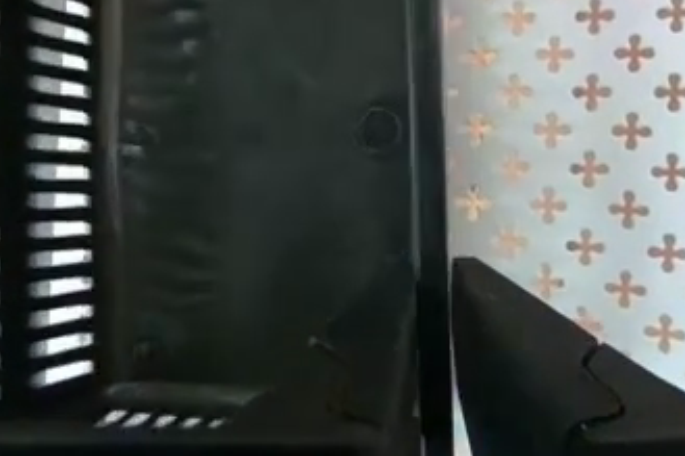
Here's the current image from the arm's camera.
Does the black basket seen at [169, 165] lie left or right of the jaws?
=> left
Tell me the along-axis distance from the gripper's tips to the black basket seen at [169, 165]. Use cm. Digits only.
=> 6.4
